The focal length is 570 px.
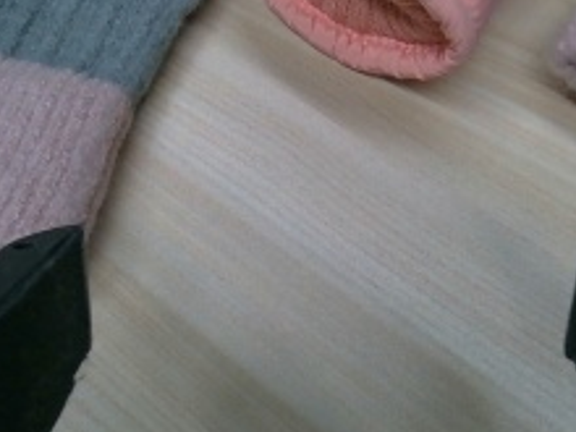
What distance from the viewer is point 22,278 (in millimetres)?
72

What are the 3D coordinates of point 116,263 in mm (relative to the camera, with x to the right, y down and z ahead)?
(-41, 11, 136)

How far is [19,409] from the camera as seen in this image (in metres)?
0.069

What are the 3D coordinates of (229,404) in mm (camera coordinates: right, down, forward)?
(-13, 40, 122)

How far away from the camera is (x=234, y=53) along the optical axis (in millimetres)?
164

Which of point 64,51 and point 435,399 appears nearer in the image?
point 435,399

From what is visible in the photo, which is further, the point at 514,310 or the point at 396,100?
the point at 396,100

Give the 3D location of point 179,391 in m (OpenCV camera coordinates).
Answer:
(-0.024, 0.038, 0.123)

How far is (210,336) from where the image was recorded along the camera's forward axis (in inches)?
5.06

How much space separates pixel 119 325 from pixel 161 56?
0.245ft

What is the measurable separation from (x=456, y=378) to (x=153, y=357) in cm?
6.7

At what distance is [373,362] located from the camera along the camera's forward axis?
126 mm

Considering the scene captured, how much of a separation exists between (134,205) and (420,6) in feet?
0.278

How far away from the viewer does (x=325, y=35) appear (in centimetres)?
16.0

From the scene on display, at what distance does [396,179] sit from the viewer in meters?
0.145

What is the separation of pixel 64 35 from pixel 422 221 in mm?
107

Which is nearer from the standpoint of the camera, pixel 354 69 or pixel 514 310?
pixel 514 310

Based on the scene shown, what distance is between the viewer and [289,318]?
0.427 ft

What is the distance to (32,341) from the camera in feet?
0.234

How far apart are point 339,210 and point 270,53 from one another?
0.174 ft

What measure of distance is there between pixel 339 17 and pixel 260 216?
0.206 feet
